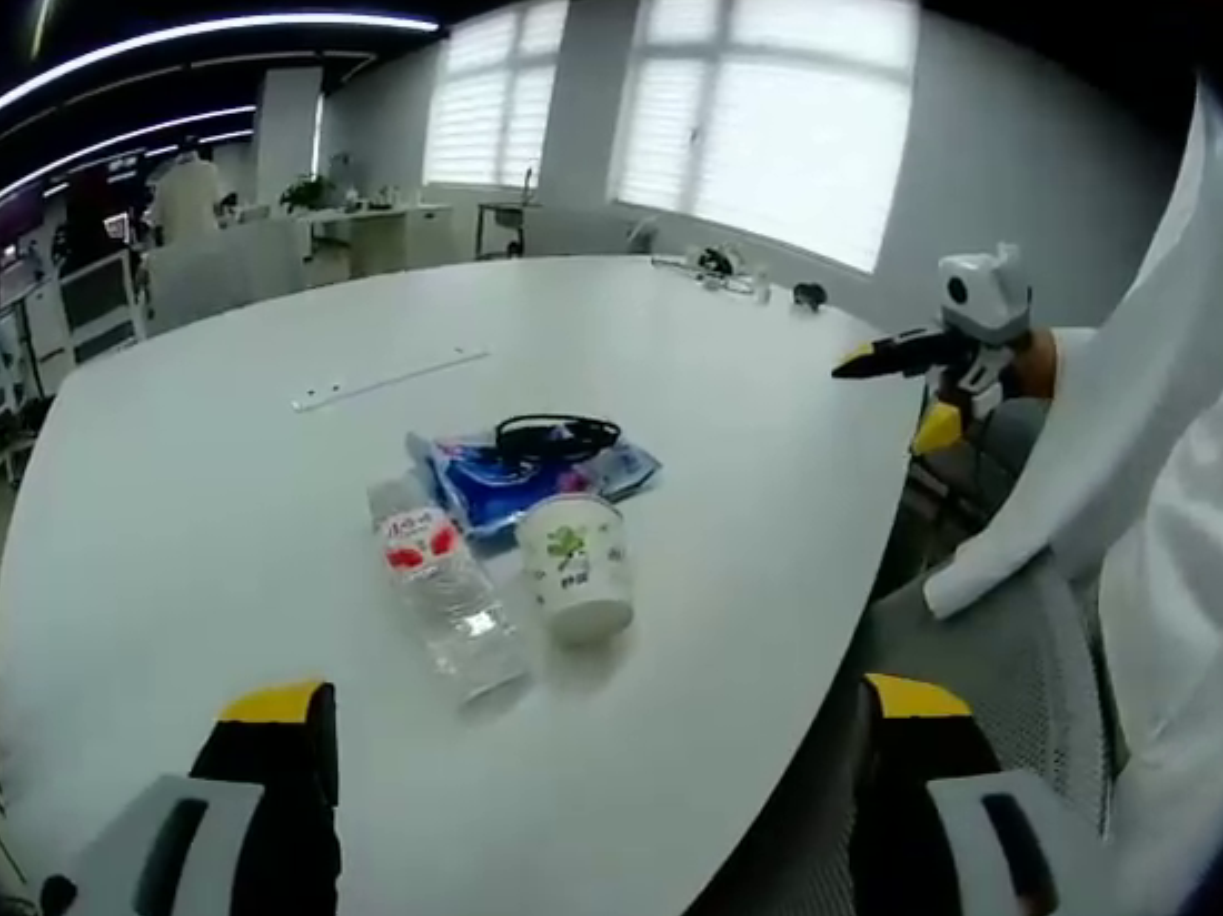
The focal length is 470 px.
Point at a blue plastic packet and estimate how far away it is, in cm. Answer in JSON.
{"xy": [485, 492], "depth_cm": 36.6}
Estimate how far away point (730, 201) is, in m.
2.22
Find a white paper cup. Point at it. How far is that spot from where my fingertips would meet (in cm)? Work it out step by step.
Where the fingertips would meet: at (587, 664), depth ≈ 12.4 cm
White paper cup: at (570, 532), depth ≈ 29.3 cm
Ahead = object depth − fingertip depth = 29.3 − 12.4 = 16.9 cm
Right of the fingertips ≈ -1.4 cm
Down from the fingertips ≈ -2.0 cm
Distance = √(ahead² + right² + down²) = √(16.9² + (-1.4)² + (-2.0)²) = 17.1 cm
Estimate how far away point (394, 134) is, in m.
3.73
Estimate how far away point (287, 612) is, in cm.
26.5
